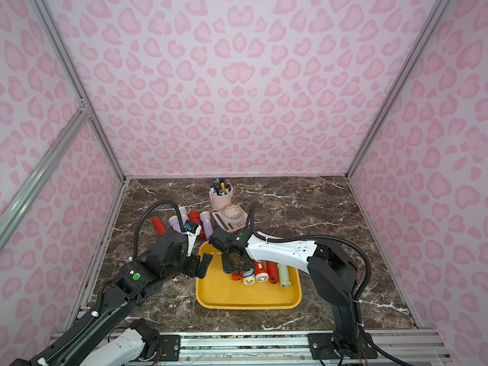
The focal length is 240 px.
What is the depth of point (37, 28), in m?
0.721
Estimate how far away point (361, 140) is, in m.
1.109
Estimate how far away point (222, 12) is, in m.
0.754
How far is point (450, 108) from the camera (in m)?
0.725
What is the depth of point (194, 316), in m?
0.812
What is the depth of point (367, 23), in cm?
76.9
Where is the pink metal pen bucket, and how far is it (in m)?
(220, 203), 1.074 m
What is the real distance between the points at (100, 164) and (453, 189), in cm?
131.9
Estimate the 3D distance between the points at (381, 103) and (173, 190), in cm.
97.9
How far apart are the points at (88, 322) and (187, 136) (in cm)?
82.5
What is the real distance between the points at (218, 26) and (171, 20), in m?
0.150
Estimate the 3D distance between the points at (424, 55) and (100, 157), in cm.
129.9
